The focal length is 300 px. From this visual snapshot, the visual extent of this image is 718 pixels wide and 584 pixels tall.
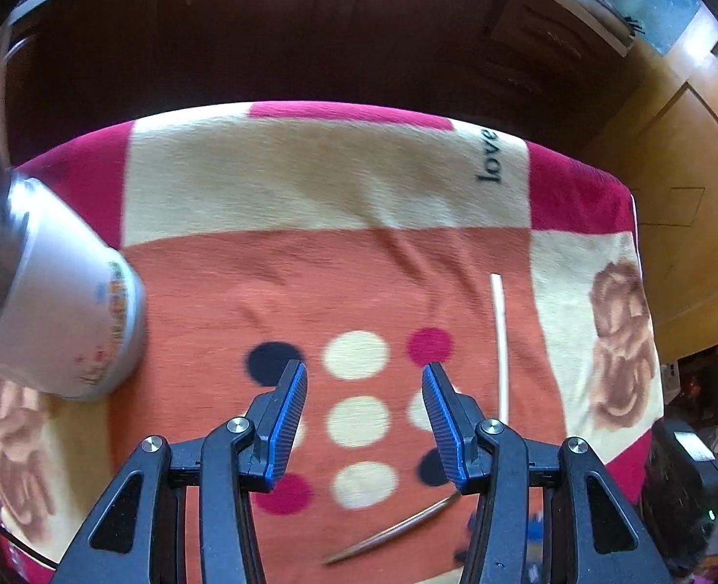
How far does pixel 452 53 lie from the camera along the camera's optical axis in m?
0.637

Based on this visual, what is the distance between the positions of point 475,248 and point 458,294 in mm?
45

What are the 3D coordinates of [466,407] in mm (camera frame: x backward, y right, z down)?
(-92, 36, 39)

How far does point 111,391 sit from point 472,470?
202 mm

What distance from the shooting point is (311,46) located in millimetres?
612

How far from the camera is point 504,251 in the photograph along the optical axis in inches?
9.31

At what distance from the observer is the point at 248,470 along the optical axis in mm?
63

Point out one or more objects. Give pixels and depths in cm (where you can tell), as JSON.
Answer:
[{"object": "fleece blanket", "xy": [319, 184], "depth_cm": 20.2}, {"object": "cup", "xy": [70, 316]}]

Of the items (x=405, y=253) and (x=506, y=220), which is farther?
(x=506, y=220)

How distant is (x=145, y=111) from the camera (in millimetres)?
670

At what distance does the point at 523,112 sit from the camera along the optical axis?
0.816m

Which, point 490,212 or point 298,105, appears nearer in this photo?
point 298,105

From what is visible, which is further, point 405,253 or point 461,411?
point 405,253

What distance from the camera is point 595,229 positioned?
268mm

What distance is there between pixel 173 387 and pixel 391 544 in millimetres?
171

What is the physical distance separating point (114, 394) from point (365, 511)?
0.179 metres

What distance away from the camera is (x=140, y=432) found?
13.7 centimetres

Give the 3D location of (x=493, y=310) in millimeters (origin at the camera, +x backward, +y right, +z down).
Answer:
(-220, 105, 14)
